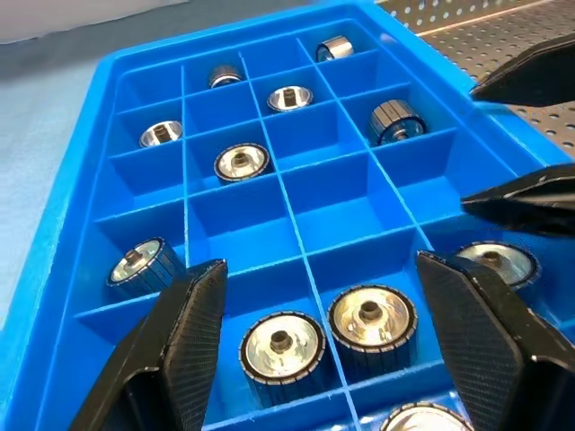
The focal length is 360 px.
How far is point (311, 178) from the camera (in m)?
0.21
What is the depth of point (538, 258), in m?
0.16
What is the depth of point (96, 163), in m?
0.22
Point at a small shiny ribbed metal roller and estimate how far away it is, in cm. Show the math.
Location: (393, 121)
Endpoints: (367, 127), (417, 114)
Span in pixels = √((417 - 367)² + (127 - 114)²) = 52 px
Actual span ≈ 3.2 cm
Depth = focal length × actual span / span in pixels = 360 × 3.2 / 52 = 22.2 cm
